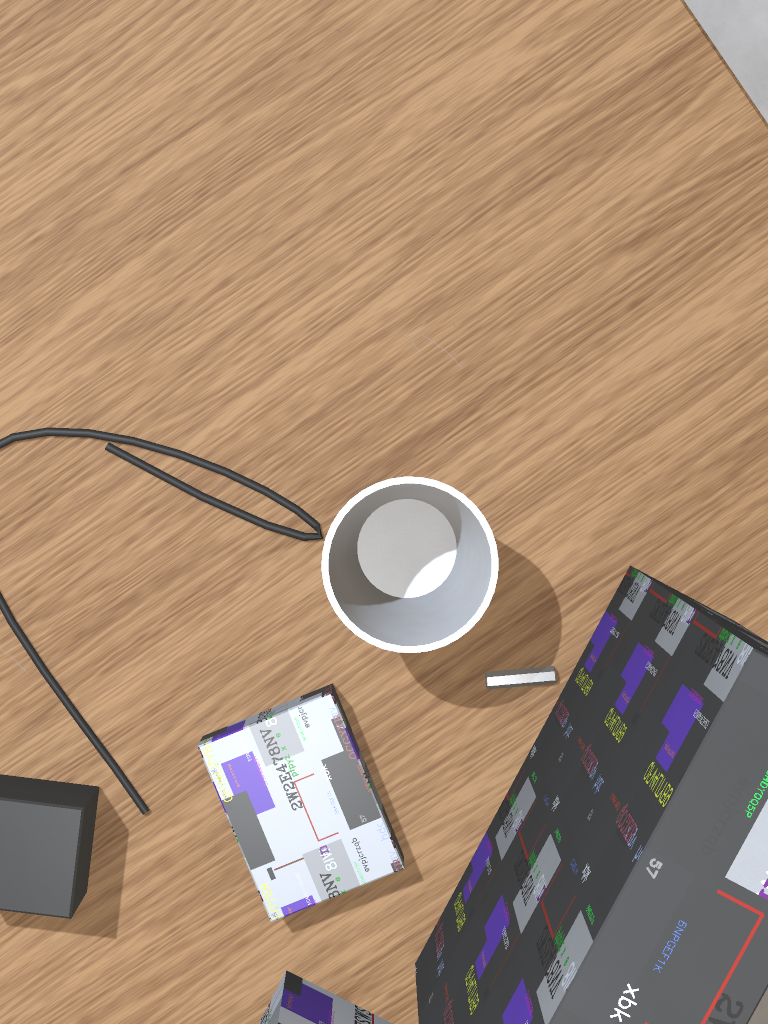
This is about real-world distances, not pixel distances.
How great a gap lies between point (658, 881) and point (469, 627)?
23.3 centimetres

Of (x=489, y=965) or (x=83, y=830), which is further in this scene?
(x=83, y=830)

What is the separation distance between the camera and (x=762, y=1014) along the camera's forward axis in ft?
5.530

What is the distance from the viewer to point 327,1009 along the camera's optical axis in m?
0.942

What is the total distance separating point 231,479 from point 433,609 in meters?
0.119

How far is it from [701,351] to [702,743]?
347 millimetres

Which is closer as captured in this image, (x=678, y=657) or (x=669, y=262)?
(x=678, y=657)

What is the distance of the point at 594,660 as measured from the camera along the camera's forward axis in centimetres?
91.8

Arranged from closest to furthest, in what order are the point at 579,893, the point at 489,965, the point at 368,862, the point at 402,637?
the point at 579,893 < the point at 489,965 < the point at 402,637 < the point at 368,862

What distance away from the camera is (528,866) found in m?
0.819

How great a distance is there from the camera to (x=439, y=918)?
3.175 feet

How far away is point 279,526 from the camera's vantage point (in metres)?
0.954

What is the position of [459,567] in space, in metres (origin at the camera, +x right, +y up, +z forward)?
(0.036, -0.026, 0.939)

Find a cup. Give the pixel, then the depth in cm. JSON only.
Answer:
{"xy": [410, 564], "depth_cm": 95.5}

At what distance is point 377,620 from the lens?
89.6 centimetres

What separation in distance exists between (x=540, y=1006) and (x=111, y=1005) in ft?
1.176

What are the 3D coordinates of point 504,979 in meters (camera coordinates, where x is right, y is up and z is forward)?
(0.045, -0.176, 0.751)

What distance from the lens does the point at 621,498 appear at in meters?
0.957
